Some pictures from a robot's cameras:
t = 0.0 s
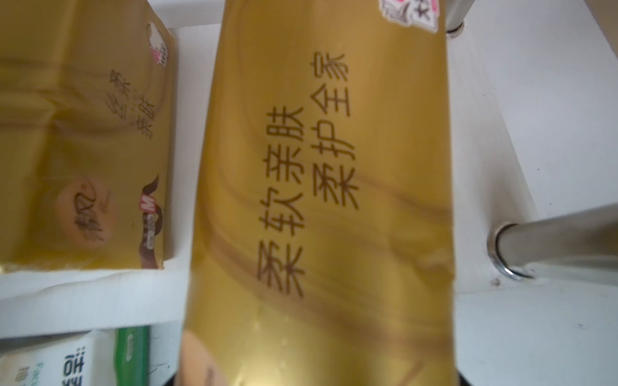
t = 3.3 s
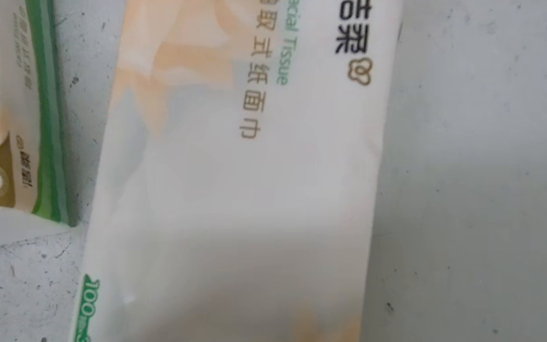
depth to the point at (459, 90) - 203 millimeters.
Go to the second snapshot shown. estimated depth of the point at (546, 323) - 177 millimeters.
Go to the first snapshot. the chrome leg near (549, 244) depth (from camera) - 105 millimeters.
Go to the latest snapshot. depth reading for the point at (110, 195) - 141 millimeters.
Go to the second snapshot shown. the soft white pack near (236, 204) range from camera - 138 millimeters.
